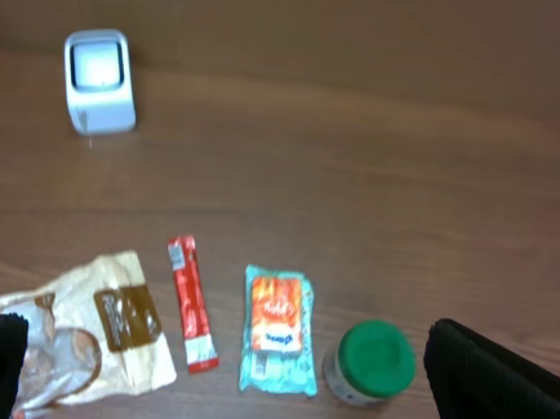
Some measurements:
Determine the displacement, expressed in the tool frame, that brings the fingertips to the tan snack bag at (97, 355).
Left: 13.4 cm / down: 26.2 cm / forward: 24.1 cm.
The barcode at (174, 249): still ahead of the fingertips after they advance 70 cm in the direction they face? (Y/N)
N.
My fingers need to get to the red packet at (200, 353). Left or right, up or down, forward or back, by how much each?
Left: 3.0 cm / down: 27.8 cm / forward: 25.8 cm.
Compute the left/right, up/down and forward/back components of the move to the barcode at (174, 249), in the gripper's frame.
Left: 6.7 cm / down: 21.3 cm / forward: 36.1 cm.
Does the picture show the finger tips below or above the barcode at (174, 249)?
Below.
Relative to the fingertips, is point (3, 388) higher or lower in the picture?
Lower.
